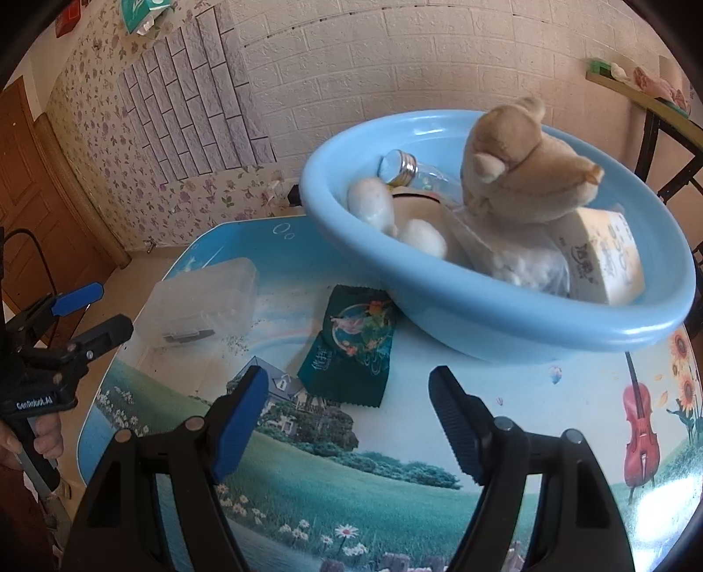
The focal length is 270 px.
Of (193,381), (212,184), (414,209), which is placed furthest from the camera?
(212,184)

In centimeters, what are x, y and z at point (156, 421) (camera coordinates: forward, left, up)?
(15.0, 14.5, -9.4)

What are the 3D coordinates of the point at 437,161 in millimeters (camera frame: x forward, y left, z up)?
(216, -81, 124)

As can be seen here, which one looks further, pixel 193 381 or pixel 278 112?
pixel 278 112

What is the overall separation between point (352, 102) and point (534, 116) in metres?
0.652

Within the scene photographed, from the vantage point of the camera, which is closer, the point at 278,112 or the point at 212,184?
the point at 278,112

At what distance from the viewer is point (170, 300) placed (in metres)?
0.189

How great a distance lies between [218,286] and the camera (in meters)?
0.186

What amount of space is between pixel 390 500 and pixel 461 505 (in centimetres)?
3.6

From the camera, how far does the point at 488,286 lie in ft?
0.197

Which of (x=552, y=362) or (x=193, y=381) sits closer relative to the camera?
(x=552, y=362)

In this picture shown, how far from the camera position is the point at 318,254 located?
0.236m

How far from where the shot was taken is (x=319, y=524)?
0.326ft

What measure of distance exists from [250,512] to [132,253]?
2064mm

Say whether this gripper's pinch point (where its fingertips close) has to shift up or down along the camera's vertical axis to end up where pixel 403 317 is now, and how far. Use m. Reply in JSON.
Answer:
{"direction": "up", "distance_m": 0.023}

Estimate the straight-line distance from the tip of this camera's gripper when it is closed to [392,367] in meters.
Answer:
0.035

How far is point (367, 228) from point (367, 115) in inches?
25.83

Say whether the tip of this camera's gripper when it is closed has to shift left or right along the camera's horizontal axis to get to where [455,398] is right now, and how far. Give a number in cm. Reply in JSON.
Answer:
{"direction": "right", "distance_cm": 3.6}

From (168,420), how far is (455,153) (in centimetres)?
32.9

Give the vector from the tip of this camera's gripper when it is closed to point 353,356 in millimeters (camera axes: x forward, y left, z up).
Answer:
(25, -2, 2)

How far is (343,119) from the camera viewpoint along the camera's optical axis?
1.956 ft

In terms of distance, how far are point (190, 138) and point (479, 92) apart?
0.915m

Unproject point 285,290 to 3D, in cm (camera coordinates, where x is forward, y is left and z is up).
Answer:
(21.4, 5.1, 0.6)

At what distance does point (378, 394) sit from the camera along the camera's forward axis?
0.453ft

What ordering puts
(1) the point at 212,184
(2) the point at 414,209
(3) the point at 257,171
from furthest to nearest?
(1) the point at 212,184, (3) the point at 257,171, (2) the point at 414,209

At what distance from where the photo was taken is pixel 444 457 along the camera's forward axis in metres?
0.113

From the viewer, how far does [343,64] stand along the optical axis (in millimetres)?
470
